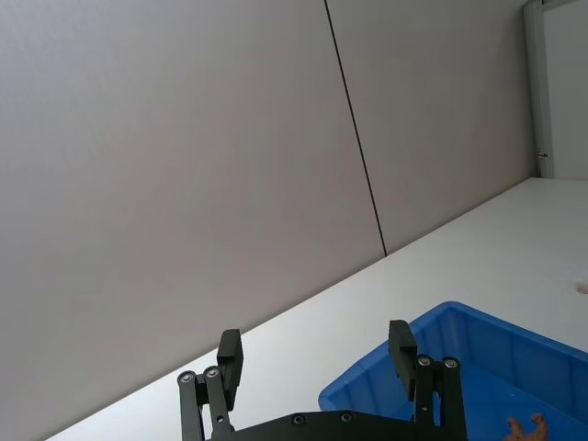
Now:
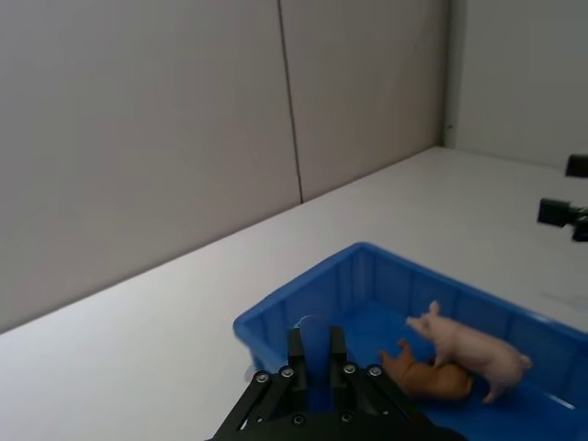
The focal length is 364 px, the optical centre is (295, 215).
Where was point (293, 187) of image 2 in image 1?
[376, 240]
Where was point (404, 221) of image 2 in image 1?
[501, 269]
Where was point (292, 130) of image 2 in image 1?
[367, 185]
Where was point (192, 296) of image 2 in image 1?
[281, 361]
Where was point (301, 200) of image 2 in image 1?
[385, 252]
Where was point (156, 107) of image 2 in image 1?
[238, 185]
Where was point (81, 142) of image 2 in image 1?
[177, 224]
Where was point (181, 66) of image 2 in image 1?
[257, 145]
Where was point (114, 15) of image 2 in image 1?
[198, 113]
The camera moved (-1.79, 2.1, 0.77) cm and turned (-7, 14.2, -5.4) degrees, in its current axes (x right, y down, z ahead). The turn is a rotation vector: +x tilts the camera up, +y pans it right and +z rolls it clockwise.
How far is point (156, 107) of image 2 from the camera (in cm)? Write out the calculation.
In image 1: (238, 185)
Lens distortion: small
Without the rotation = (238, 185) rotated by (7, -14.2, 5.4) degrees = (143, 125)
Shift in y = 125 - 107 = 18 px
Pixels from centre = 125 - 215 = -90 px
Depth = (focal length * move down - pixels from centre * move ahead) / shift = (364 * 2.1 - (-90) * 0.77) / 18 = (764.4 - (-69.3)) / 18 = 833.7 / 18 = 46.3 cm
